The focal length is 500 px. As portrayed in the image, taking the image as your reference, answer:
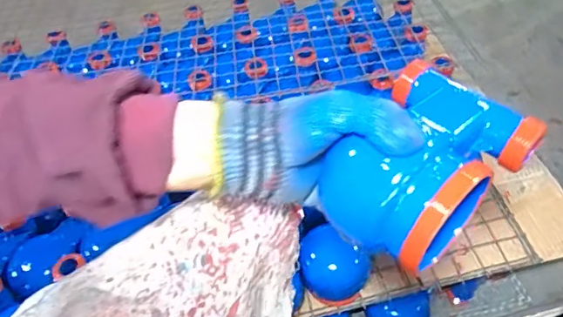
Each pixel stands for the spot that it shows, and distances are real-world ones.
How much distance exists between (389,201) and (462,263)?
471 mm

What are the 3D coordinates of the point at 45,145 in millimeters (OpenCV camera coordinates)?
(-140, -8, 295)

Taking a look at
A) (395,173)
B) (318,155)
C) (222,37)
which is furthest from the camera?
(222,37)

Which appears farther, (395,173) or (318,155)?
(318,155)

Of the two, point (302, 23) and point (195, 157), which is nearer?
point (195, 157)

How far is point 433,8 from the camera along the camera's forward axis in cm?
144.2

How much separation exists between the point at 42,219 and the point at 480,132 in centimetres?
63.9

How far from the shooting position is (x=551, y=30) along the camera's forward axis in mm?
1254

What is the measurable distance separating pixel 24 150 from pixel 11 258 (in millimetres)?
478

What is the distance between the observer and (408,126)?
28.9cm

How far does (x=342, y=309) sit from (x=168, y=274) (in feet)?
1.246

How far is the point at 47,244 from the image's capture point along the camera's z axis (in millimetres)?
701

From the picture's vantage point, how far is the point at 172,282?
0.364 metres

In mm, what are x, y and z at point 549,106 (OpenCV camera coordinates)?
(587, -114, 1088)

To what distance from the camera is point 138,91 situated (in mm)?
333

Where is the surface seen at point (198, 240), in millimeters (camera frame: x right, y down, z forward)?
(-64, 63, 380)

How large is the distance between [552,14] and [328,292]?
3.530 feet

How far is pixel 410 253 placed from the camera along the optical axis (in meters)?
0.298

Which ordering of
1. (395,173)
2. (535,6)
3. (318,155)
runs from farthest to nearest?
1. (535,6)
2. (318,155)
3. (395,173)

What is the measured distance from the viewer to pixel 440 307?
79.2 cm

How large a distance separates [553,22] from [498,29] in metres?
0.167

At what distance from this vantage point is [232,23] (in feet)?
3.274

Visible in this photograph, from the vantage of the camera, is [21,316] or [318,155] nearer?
[318,155]
